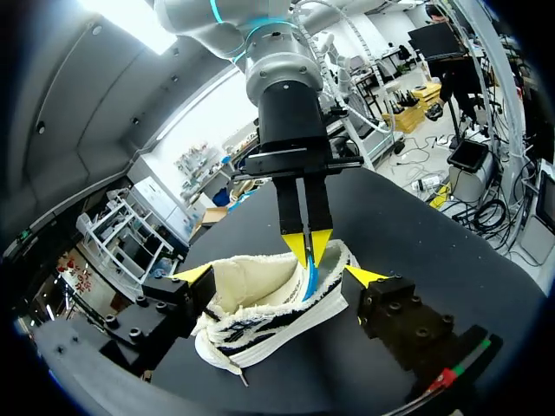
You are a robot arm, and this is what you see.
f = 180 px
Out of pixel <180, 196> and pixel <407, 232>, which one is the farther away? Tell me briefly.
Pixel <180, 196> is the farther one.
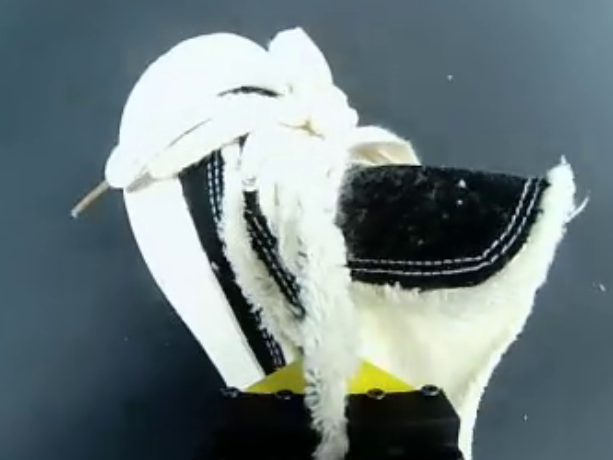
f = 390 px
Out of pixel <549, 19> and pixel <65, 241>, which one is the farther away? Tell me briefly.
Pixel <549, 19> is the farther one.
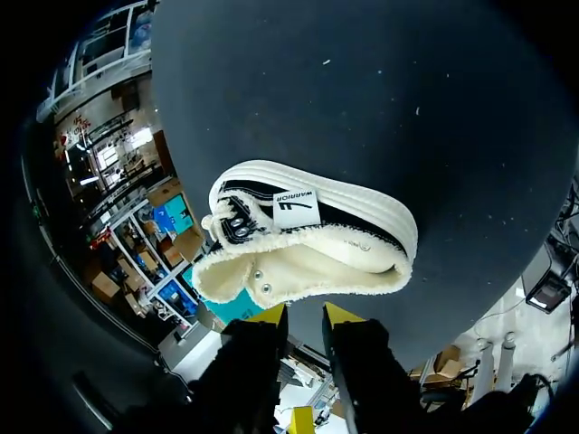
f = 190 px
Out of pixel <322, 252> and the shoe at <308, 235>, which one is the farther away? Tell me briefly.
Pixel <322, 252> is the farther one.
